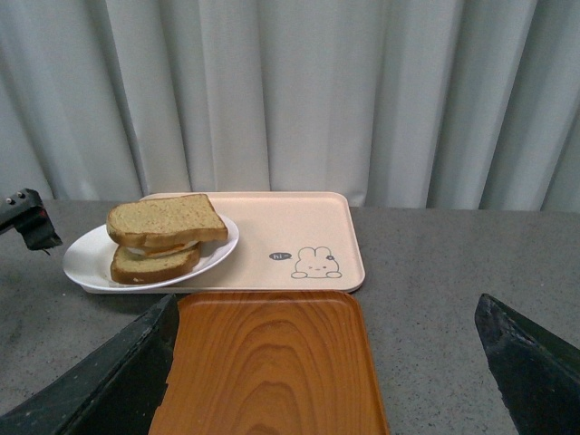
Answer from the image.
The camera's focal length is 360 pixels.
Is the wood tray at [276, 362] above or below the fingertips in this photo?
below

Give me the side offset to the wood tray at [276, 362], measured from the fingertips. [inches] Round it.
left by 1 in

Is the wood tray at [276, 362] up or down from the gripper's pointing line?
down

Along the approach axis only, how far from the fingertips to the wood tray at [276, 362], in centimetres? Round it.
17 cm

